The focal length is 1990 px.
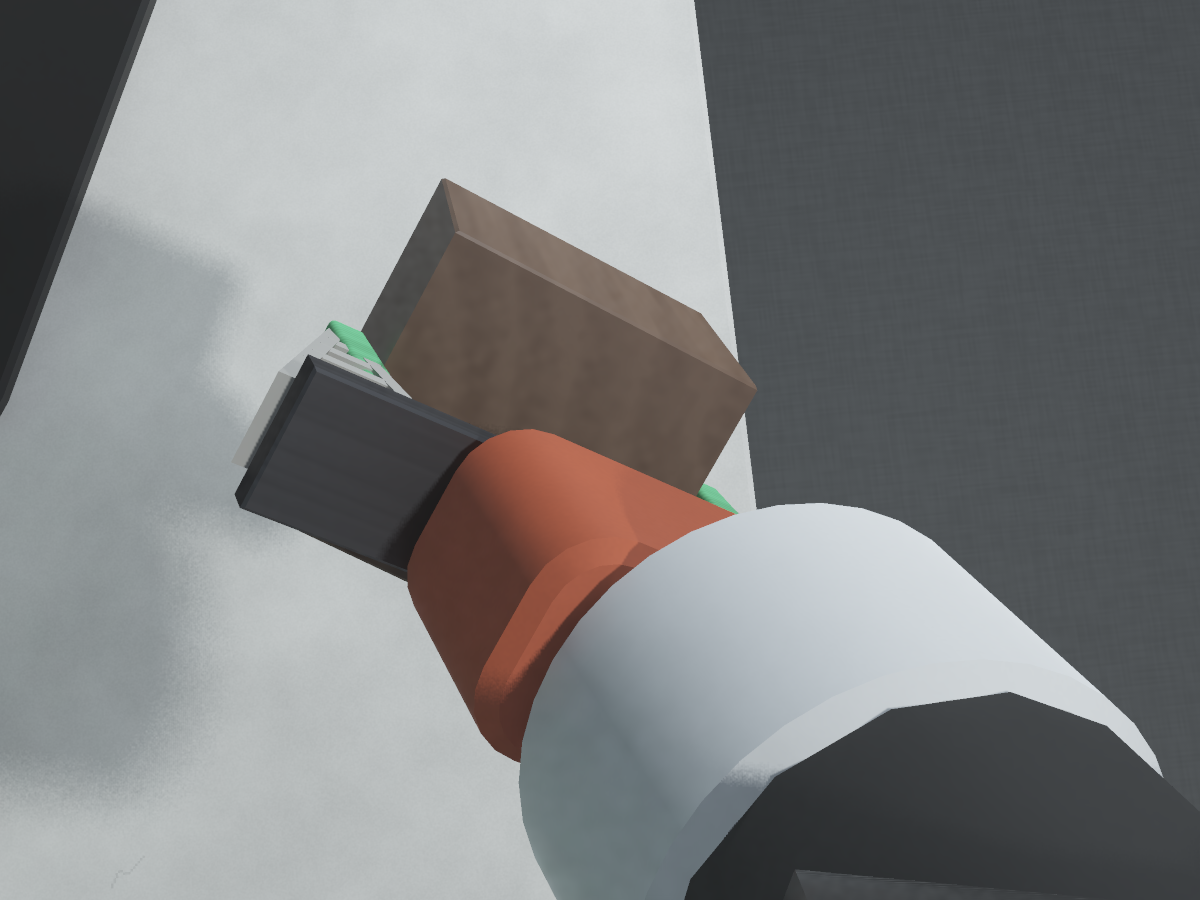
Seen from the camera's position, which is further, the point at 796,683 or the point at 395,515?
the point at 395,515

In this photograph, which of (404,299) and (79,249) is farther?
(79,249)

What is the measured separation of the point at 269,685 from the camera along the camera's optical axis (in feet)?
2.086

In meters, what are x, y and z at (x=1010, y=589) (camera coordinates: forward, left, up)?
(1.404, -0.290, -0.099)

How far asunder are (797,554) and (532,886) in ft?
1.308

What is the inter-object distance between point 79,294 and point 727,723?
49.6 centimetres

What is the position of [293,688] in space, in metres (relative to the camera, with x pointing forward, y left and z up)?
(0.636, 0.098, -0.076)

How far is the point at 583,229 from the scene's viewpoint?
67.6 centimetres

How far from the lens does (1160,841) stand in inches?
7.58

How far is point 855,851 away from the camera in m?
0.199

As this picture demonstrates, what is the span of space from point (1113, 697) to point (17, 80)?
3.104ft

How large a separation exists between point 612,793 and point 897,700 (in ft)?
0.119

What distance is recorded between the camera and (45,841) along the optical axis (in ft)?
2.045

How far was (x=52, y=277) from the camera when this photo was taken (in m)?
0.668

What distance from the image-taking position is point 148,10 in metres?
0.691

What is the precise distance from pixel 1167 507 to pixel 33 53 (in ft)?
3.171

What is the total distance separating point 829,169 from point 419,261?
115.7 centimetres

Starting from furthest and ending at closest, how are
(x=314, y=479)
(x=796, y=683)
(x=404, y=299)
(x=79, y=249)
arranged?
(x=79, y=249)
(x=404, y=299)
(x=314, y=479)
(x=796, y=683)

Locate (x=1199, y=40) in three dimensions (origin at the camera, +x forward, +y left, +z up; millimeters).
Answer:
(1515, -457, 312)

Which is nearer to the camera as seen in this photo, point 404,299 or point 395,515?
point 395,515

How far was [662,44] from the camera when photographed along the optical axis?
0.694 m

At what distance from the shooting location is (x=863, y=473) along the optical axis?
1426mm

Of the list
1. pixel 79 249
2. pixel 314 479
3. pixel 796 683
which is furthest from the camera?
pixel 79 249
